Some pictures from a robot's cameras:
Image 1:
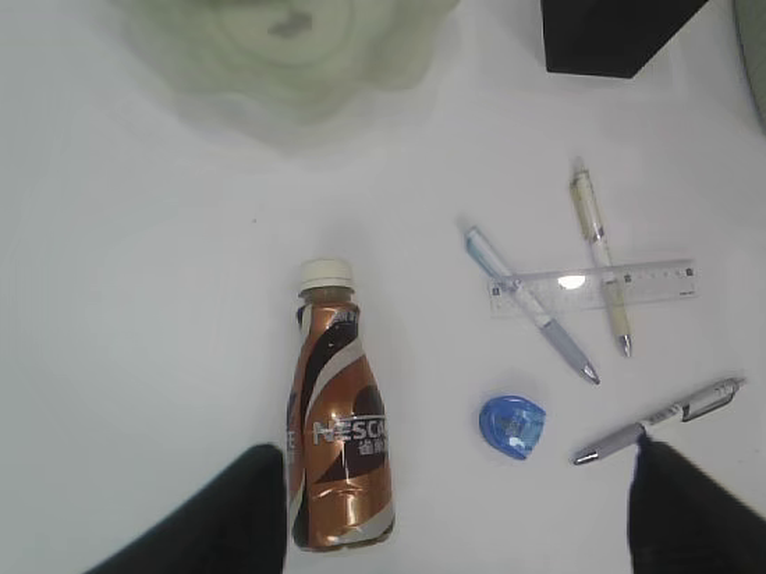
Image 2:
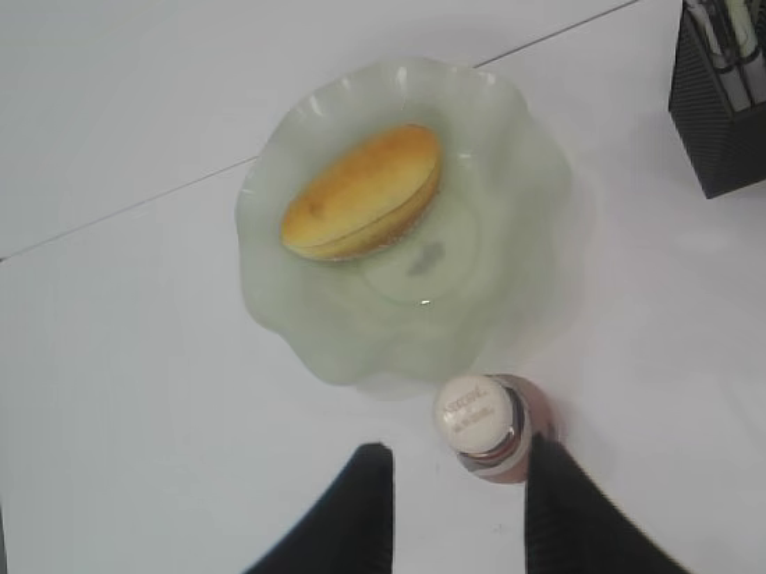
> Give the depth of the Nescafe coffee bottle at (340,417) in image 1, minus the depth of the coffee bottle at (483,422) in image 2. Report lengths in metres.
0.101 m.
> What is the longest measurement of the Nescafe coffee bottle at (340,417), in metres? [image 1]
0.162 m.
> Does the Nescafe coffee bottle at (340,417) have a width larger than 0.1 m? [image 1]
No.
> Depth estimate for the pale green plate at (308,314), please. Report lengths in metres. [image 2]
0.447 m.
